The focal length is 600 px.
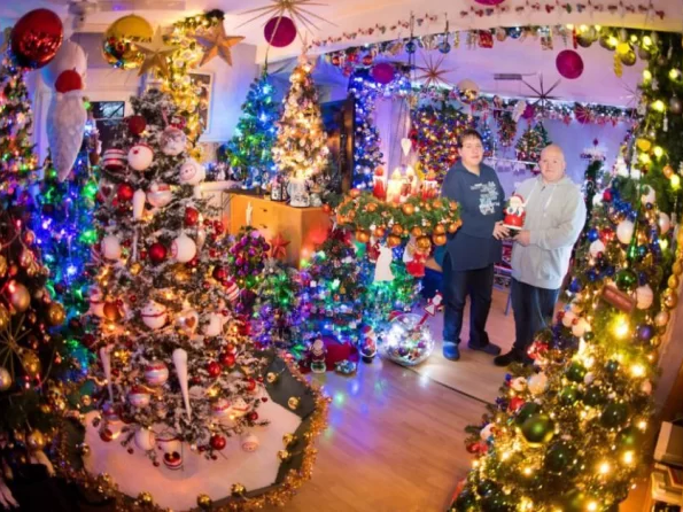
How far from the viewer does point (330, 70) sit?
6561mm

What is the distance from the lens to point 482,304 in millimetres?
4876

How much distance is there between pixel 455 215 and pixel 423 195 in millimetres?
266

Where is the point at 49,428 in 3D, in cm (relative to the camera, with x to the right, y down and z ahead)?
(-116, 69, 239)

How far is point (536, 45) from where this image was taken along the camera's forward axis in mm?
4710

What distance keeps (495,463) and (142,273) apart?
178 centimetres

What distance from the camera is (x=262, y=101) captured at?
19.1ft

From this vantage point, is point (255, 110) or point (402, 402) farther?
point (255, 110)

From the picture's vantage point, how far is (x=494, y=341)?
5203 mm

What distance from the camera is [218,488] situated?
297cm

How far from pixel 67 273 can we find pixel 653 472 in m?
3.72

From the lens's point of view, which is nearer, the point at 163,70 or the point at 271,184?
the point at 163,70

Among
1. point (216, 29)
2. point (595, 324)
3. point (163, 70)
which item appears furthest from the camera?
point (216, 29)

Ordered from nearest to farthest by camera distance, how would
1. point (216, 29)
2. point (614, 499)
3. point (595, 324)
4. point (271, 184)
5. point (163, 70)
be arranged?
point (614, 499) → point (595, 324) → point (163, 70) → point (216, 29) → point (271, 184)

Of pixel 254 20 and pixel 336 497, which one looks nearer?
pixel 336 497

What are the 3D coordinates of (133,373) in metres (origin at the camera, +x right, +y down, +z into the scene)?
(-1.02, 0.58, 2.94)

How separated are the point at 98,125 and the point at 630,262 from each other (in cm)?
400

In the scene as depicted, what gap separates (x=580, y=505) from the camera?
2.14 metres

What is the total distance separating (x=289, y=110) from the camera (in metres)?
5.09

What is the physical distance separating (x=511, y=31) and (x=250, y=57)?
2.65 meters

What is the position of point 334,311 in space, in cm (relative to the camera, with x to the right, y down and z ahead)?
(-5, 42, 455)

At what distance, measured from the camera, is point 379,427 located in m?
3.76

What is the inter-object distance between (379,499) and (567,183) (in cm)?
252
